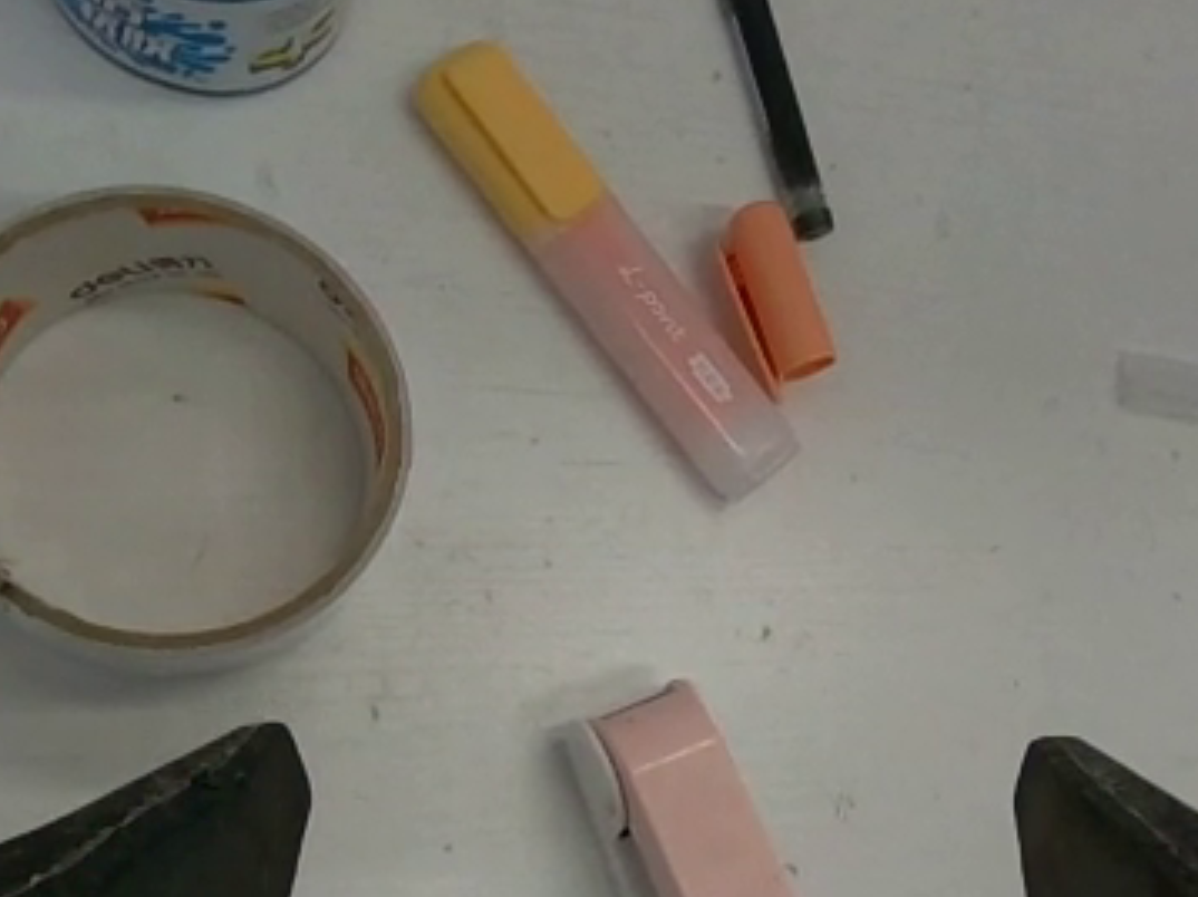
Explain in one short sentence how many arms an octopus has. An octopus has eight arms.
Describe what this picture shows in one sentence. A gripper's two dark fingers are over a whitish surface holding a roll of tape, a highlighter with a yellow cap, an orange pen cap, a thin black pen-like item, a pink object that looks like a stapler, and part of a can-like container.
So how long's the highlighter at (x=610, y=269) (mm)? 116 mm
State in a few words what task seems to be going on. Possibly picking up or tidying stationery
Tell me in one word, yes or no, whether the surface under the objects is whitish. Yes
